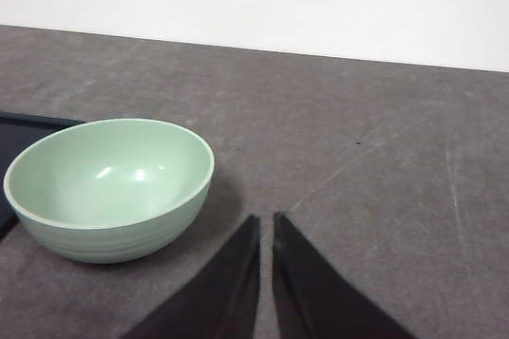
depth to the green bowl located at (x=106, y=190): 0.357m
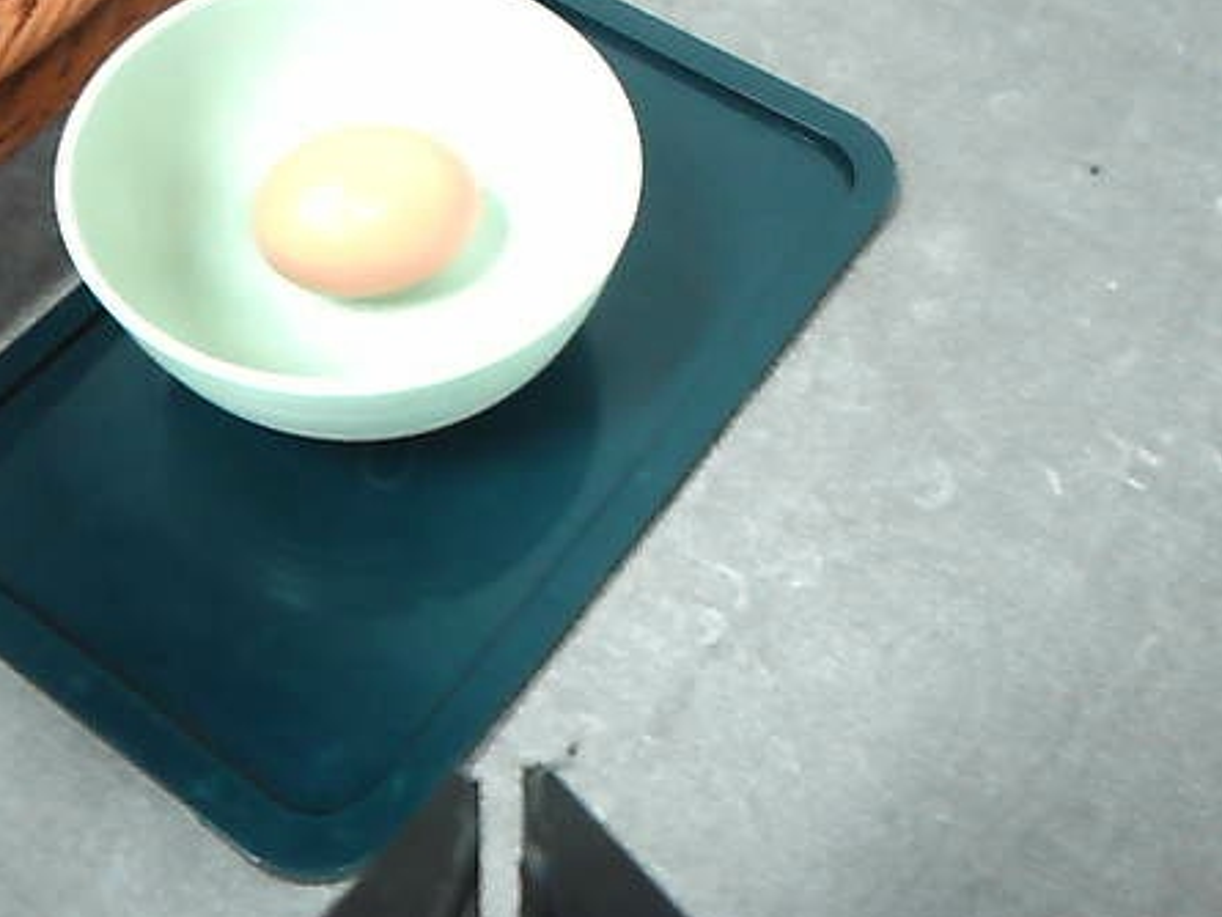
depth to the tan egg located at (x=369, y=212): 0.311m
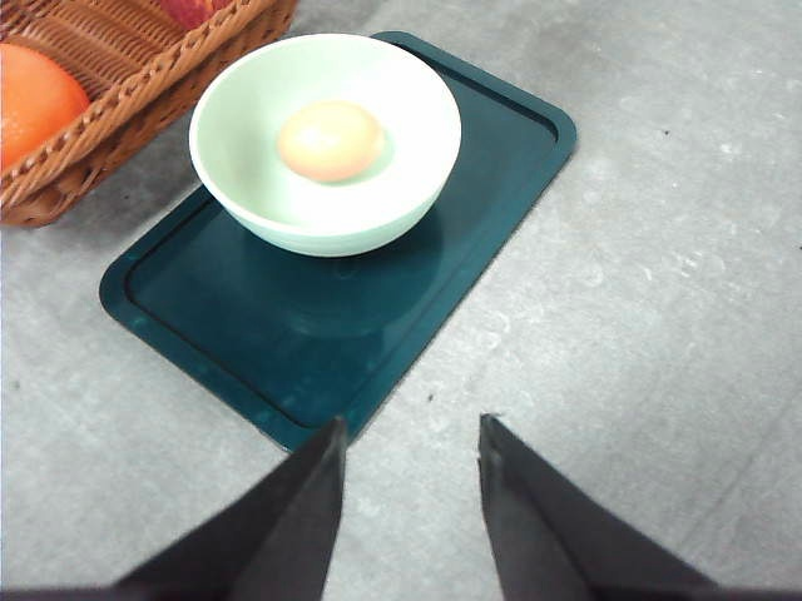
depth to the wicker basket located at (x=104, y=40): 0.384m
